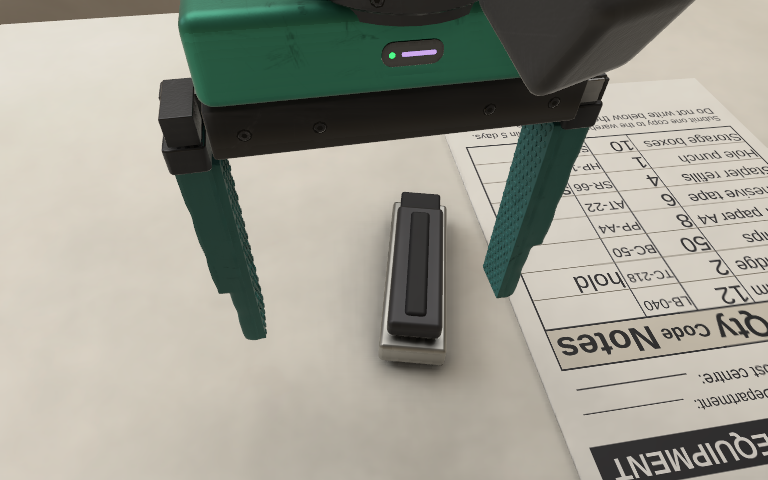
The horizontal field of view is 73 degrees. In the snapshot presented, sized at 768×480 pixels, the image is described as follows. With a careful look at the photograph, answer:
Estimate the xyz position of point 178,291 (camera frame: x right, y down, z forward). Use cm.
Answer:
(-14.3, 3.6, 36.2)

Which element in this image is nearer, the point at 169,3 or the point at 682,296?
the point at 682,296

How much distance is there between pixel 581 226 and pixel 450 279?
12.2 centimetres

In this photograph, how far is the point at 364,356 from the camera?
333 millimetres

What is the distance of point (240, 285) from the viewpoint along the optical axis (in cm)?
23.6

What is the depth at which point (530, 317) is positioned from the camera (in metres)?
0.35

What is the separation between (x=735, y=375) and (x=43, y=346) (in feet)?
1.45

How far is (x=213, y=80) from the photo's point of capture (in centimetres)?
14.8

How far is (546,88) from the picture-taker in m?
0.09

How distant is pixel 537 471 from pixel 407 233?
0.548ft

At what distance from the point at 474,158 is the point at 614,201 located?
0.404ft

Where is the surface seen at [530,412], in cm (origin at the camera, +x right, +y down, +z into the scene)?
(8.8, 10.4, 31.1)

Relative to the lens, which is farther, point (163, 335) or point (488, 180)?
point (488, 180)

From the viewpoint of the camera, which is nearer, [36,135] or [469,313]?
[469,313]

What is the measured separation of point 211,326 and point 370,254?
12.3cm

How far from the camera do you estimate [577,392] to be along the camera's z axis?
1.046ft

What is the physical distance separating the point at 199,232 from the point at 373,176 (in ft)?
0.84

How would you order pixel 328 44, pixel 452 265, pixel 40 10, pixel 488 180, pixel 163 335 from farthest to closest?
1. pixel 40 10
2. pixel 488 180
3. pixel 452 265
4. pixel 163 335
5. pixel 328 44

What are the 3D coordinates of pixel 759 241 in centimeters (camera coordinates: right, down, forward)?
(29.6, 0.1, 40.8)

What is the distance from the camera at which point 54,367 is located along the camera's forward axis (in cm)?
32.1

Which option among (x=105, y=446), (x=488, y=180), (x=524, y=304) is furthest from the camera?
(x=488, y=180)

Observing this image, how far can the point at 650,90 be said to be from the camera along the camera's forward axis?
1.805ft

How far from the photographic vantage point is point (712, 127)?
509 millimetres
